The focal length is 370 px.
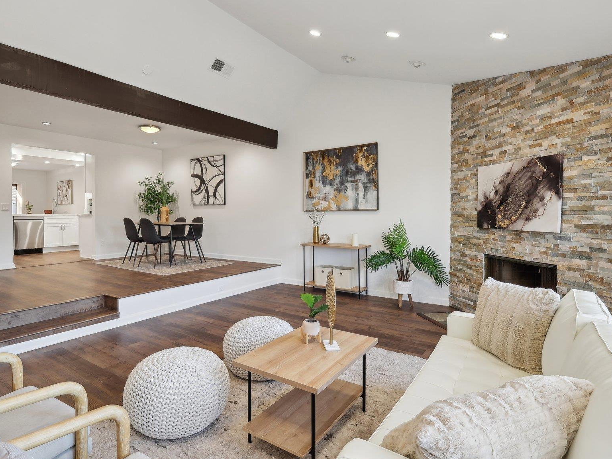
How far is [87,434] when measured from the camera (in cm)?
135

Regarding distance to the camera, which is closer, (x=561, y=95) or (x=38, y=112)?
(x=561, y=95)

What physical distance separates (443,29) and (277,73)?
2.64 metres

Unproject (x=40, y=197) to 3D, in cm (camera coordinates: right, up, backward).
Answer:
(-795, 96, -1028)

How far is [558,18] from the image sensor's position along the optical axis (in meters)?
2.82

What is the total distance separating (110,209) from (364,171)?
5.20m

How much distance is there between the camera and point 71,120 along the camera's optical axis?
5400mm

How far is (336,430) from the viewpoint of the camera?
2.17m

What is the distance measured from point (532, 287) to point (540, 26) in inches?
106

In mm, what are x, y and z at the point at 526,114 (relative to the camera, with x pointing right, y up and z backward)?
(2254, 1201, -4099)

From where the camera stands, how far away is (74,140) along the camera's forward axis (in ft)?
21.7

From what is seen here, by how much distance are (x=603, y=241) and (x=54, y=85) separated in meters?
5.15

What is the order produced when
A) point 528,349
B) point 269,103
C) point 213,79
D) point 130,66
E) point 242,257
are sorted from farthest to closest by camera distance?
point 242,257 > point 269,103 > point 213,79 > point 130,66 > point 528,349

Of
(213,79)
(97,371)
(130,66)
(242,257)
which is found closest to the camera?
(97,371)

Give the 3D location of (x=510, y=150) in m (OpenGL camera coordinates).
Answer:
(2.18, 0.87, -4.26)

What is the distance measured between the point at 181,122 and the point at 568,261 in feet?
14.7

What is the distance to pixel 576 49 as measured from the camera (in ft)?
11.0

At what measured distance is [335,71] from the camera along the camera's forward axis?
550 centimetres

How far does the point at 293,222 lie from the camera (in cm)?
654

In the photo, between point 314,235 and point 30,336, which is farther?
point 314,235

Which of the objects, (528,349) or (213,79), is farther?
(213,79)

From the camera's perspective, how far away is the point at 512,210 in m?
4.25

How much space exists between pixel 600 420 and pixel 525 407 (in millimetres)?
145
